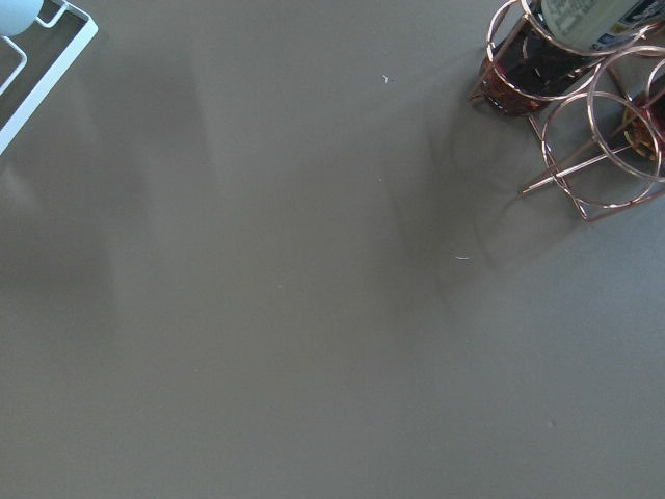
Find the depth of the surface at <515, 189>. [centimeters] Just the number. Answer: 39.3
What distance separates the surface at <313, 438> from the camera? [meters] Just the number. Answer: 0.352
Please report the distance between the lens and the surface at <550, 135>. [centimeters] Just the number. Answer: 40.3
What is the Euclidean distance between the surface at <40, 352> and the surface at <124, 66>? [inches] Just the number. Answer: 9.3
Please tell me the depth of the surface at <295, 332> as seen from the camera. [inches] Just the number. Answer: 14.3
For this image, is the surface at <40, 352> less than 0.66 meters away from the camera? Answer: yes
